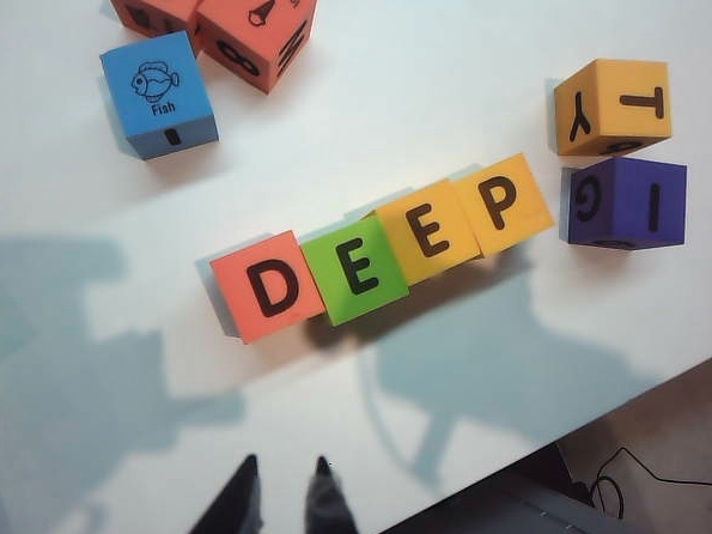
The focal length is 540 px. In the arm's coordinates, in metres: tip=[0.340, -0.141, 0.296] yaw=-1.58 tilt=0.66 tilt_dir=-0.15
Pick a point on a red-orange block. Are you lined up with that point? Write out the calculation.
Red-orange block: pixel (266, 283)
Where the gripper would land if it went straight down: (278, 378)
Error right in the image ~ -0.010 m
Error up in the image ~ 0.056 m
Image right, in the arm's axes = (cos(yaw), sin(yaw)) = (cos(-1.58), sin(-1.58)) = (-0.009, -1.000)
Image up, in the arm's axes = (-sin(yaw), cos(yaw)) = (1.000, -0.009)
Move = error right * image right + error up * image up = -0.010 * (-0.009, -1.000) + 0.056 * (1.000, -0.009) = (0.056, 0.009) m
Goal = tip + move = (0.340, -0.141) + (0.056, 0.009) = (0.396, -0.132) m
Length of the move = sqrt(0.056**2 + 0.009**2) = 0.057 m
Lined up (within 0.02 m)? 0.057 >= 0.02, so no
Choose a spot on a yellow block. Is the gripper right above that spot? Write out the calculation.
Yellow block: pixel (500, 198)
Where the gripper would land if it went straight down: (278, 378)
Error right in the image ~ 0.129 m
Error up in the image ~ 0.114 m
Image right, in the arm's axes = (cos(yaw), sin(yaw)) = (cos(-1.58), sin(-1.58)) = (-0.009, -1.000)
Image up, in the arm's axes = (-sin(yaw), cos(yaw)) = (1.000, -0.009)
Move = error right * image right + error up * image up = 0.129 * (-0.009, -1.000) + 0.114 * (1.000, -0.009) = (0.113, -0.130) m
Goal = tip + move = (0.340, -0.141) + (0.113, -0.130) = (0.453, -0.271) m
Length of the move = sqrt(0.113**2 + (-0.130)**2) = 0.172 m
Lined up (within 0.02 m)? 0.172 >= 0.02, so no
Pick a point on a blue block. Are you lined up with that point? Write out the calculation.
Blue block: pixel (154, 82)
Where the gripper would land if it went straight down: (278, 378)
Error right in the image ~ -0.076 m
Error up in the image ~ 0.164 m
Image right, in the arm's axes = (cos(yaw), sin(yaw)) = (cos(-1.58), sin(-1.58)) = (-0.009, -1.000)
Image up, in the arm's axes = (-sin(yaw), cos(yaw)) = (1.000, -0.009)
Move = error right * image right + error up * image up = -0.076 * (-0.009, -1.000) + 0.164 * (1.000, -0.009) = (0.165, 0.075) m
Goal = tip + move = (0.340, -0.141) + (0.165, 0.075) = (0.505, -0.066) m
Length of the move = sqrt(0.165**2 + 0.075**2) = 0.181 m
Lined up (within 0.02 m)? 0.181 >= 0.02, so no
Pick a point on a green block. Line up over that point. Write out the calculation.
Green block: pixel (351, 261)
Where the gripper would land if it went straight down: (278, 378)
Error right in the image ~ 0.038 m
Error up in the image ~ 0.070 m
Image right, in the arm's axes = (cos(yaw), sin(yaw)) = (cos(-1.58), sin(-1.58)) = (-0.009, -1.000)
Image up, in the arm's axes = (-sin(yaw), cos(yaw)) = (1.000, -0.009)
Move = error right * image right + error up * image up = 0.038 * (-0.009, -1.000) + 0.070 * (1.000, -0.009) = (0.070, -0.039) m
Goal = tip + move = (0.340, -0.141) + (0.070, -0.039) = (0.410, -0.180) m
Length of the move = sqrt(0.070**2 + (-0.039)**2) = 0.080 m
Lined up before moving (within 0.02 m)? 0.080 >= 0.02, so no
